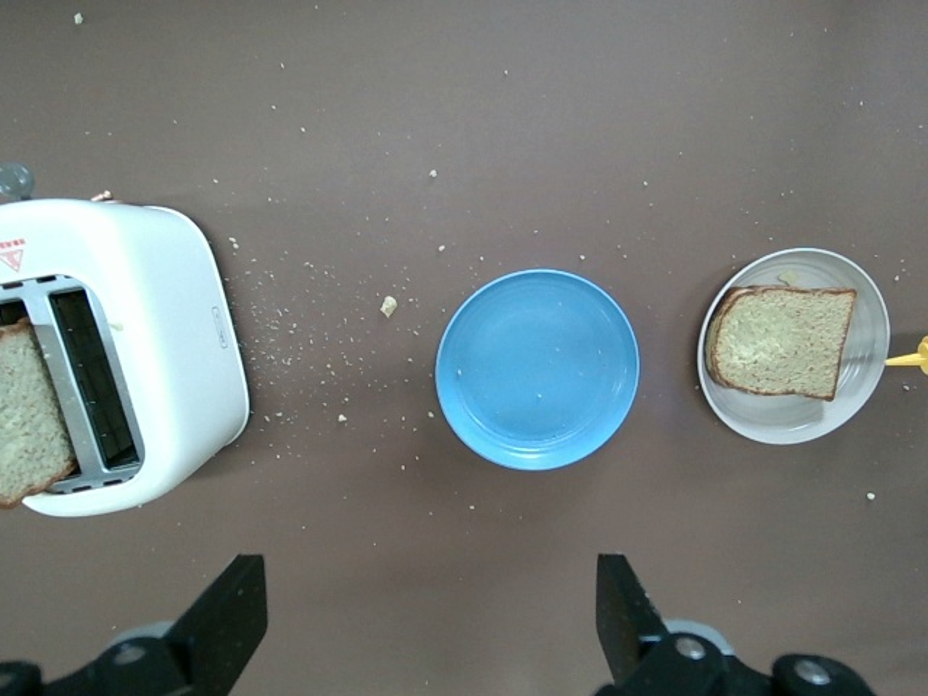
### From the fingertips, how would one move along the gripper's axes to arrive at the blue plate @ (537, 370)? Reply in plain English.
7.7 cm to the right, 1.2 cm up and 39.6 cm forward in the hand's frame.

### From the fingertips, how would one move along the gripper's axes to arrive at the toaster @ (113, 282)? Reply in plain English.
22.5 cm to the left, 9.2 cm up and 21.4 cm forward in the hand's frame.

